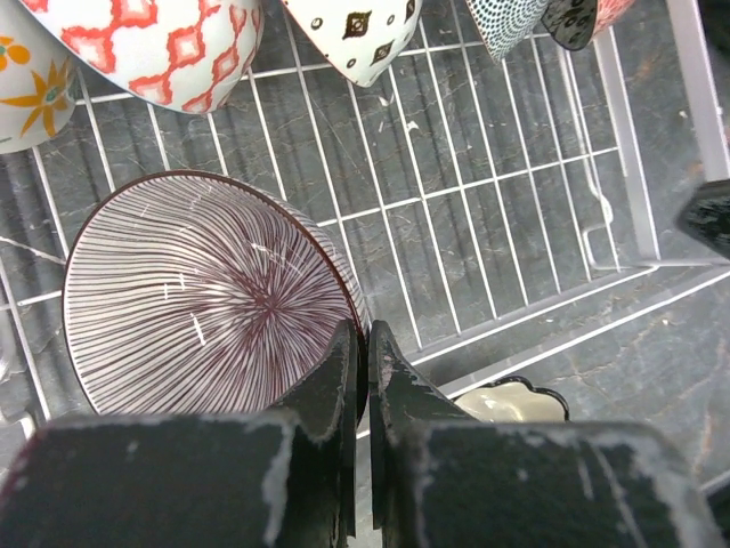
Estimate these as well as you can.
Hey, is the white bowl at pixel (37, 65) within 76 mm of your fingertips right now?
Nope.

